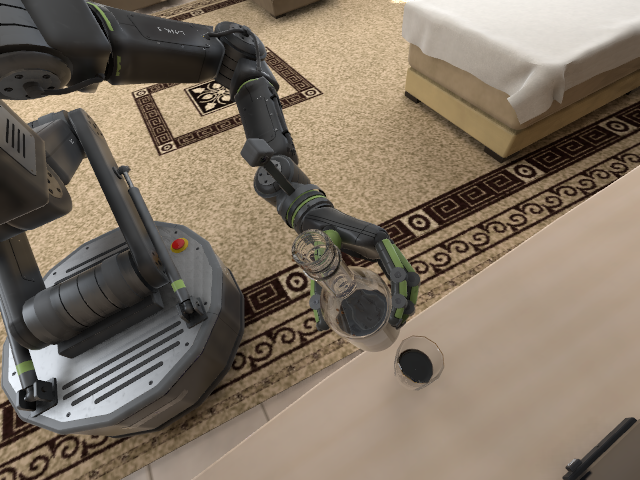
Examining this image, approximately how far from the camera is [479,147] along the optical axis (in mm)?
1244

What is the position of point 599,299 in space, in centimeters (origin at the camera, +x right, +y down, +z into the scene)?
(47.4, 10.1, 52.3)

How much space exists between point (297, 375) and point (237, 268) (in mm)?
408

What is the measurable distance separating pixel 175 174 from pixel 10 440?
100.0 cm

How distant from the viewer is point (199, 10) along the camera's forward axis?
2435mm

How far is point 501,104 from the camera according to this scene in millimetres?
1049

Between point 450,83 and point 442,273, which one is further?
point 450,83

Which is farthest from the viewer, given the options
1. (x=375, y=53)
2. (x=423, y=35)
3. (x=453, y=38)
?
(x=375, y=53)

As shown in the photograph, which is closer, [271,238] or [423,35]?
[271,238]

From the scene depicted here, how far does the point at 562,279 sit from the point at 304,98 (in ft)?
4.59

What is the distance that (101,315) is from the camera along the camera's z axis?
2.148ft

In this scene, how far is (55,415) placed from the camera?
60.8cm

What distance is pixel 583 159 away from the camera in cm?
115.0

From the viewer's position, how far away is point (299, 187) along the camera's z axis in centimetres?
38.8

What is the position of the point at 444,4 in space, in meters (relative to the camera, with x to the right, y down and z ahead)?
(0.469, -0.886, 1.159)

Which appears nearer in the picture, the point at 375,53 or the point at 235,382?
the point at 235,382

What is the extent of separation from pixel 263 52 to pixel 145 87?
1.69 metres

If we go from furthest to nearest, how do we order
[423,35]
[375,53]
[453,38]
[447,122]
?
[375,53] > [447,122] > [423,35] > [453,38]

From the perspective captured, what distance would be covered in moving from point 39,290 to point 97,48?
0.61 meters

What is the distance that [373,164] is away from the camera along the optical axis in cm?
125.6

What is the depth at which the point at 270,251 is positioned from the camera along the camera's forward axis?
107.2 cm

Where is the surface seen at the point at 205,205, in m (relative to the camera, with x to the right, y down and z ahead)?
(-0.458, -0.138, 1.230)

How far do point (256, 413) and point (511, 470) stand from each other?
58.9cm
